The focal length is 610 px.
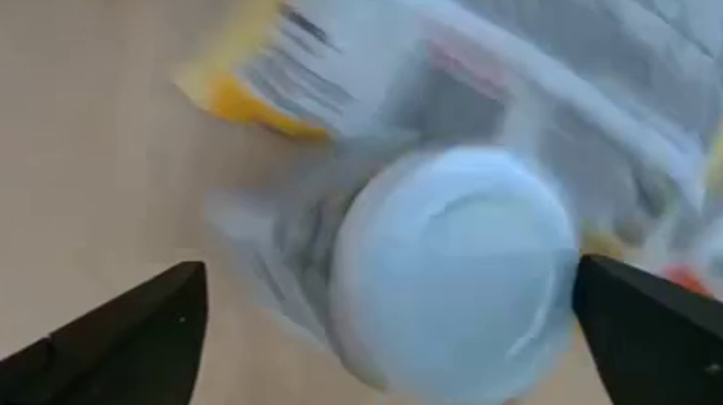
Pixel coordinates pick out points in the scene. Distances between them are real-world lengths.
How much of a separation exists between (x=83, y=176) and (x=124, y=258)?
0.098 ft

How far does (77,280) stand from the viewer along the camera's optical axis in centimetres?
19.7

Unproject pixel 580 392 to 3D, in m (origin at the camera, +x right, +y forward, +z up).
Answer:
(0.078, 0.225, -0.068)

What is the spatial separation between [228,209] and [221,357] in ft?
0.169

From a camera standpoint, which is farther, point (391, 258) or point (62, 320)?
point (62, 320)

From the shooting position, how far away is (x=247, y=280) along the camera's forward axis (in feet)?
0.668

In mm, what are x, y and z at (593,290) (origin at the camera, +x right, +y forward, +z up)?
(39, 104, -15)

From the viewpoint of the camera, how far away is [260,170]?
197 mm

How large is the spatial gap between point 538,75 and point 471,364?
0.081 meters

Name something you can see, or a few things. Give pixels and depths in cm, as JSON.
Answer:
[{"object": "white round cap", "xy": [458, 275], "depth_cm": 10.4}, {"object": "bag", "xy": [606, 71], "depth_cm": 15.2}]

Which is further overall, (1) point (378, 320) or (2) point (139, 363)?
(1) point (378, 320)

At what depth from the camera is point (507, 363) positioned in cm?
10.7

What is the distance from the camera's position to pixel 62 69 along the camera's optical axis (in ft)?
0.602

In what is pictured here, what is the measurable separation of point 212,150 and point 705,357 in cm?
15.2

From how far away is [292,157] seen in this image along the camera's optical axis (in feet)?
0.645

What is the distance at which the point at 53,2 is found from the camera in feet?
0.588

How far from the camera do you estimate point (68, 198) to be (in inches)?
7.54

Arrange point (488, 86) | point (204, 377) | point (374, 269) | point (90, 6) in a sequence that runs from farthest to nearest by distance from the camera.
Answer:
point (204, 377)
point (90, 6)
point (488, 86)
point (374, 269)
